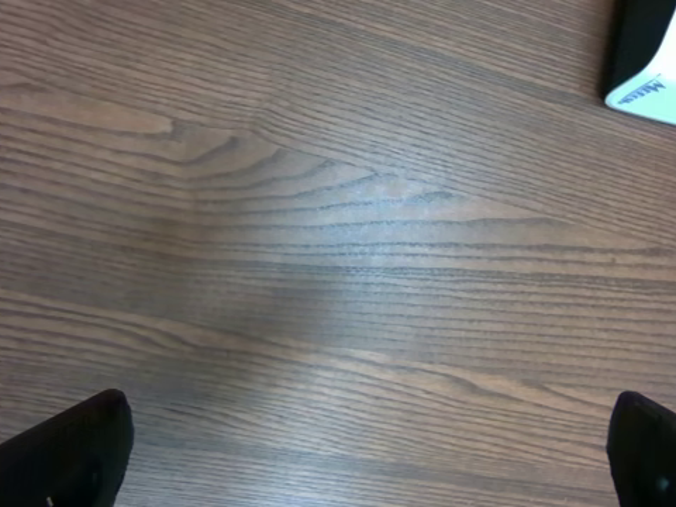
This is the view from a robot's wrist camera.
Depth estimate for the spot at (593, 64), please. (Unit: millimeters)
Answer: ~325 mm.
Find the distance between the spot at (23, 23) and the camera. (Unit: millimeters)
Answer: ~277 mm.
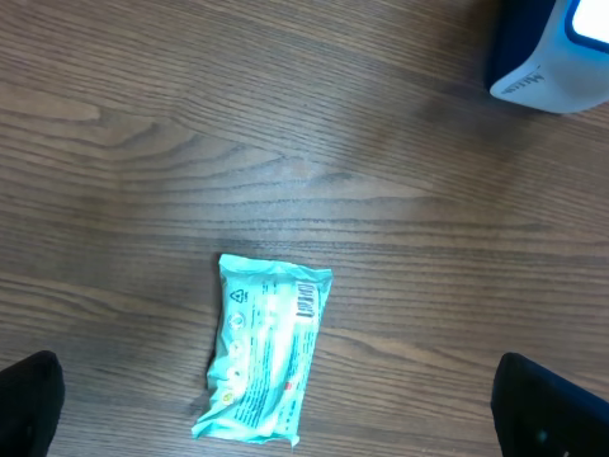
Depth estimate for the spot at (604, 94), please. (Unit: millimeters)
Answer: ~323 mm.
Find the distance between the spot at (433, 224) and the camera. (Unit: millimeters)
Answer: ~342 mm.
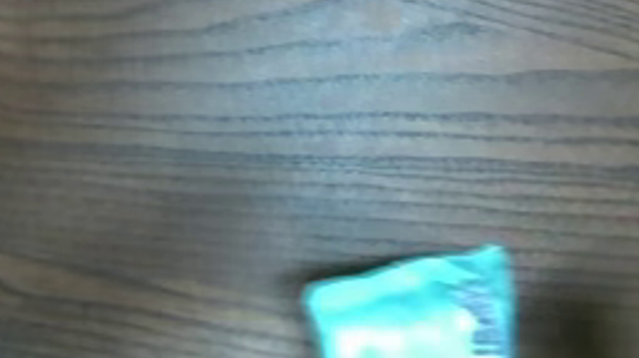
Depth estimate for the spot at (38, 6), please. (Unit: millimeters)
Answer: ~284 mm.
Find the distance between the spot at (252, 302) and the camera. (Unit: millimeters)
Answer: ~308 mm.
